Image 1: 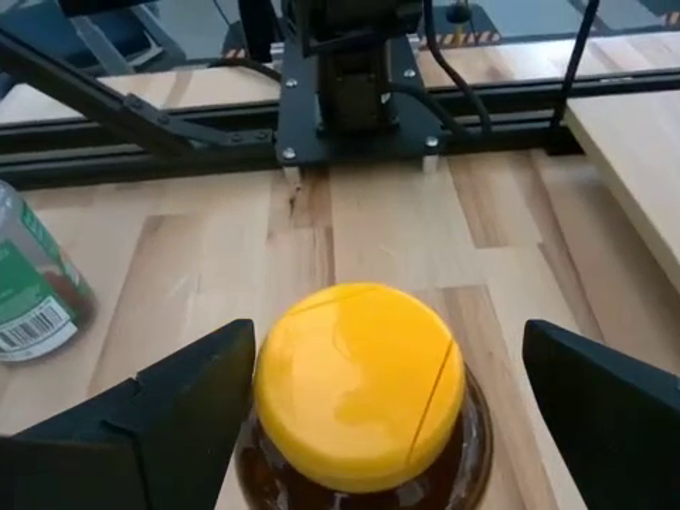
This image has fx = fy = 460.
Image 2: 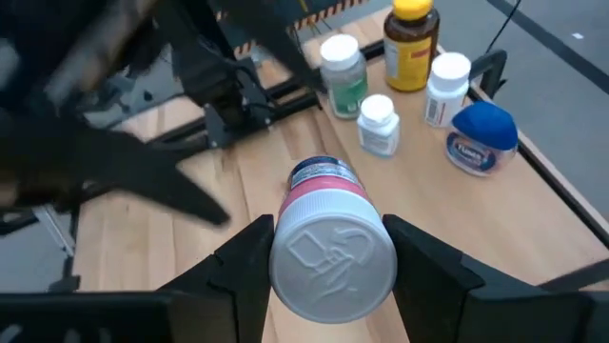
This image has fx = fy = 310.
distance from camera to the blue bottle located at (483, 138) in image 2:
0.332 metres
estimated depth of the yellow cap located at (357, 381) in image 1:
0.095 metres
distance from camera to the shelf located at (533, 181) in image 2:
0.370 metres
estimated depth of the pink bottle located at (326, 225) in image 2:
0.087 metres
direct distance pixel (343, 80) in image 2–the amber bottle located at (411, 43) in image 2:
0.101 metres
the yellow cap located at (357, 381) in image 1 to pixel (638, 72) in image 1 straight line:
0.445 metres
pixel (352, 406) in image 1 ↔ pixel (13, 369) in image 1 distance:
0.262 metres
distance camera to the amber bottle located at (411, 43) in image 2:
0.409 metres
